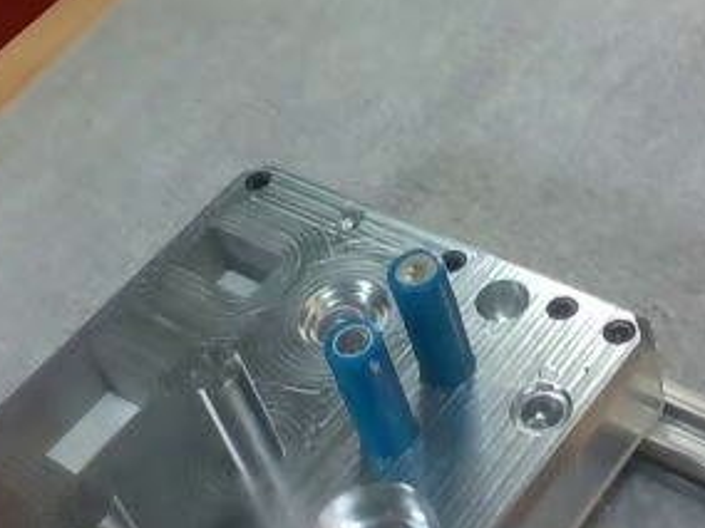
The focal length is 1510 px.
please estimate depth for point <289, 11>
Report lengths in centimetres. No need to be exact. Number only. 75
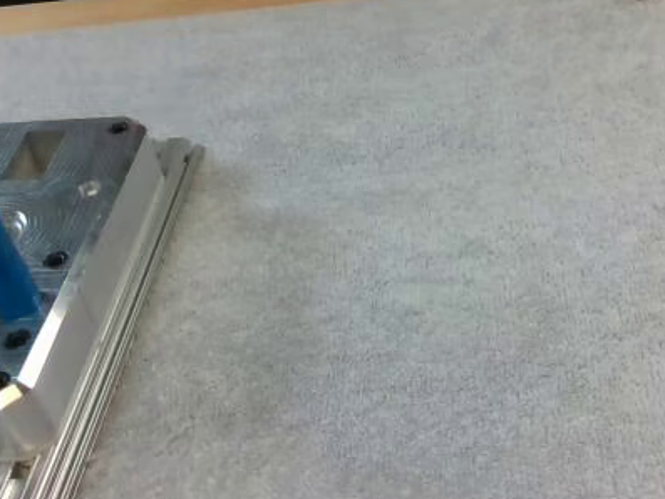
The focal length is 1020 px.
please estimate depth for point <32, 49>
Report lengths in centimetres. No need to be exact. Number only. 71
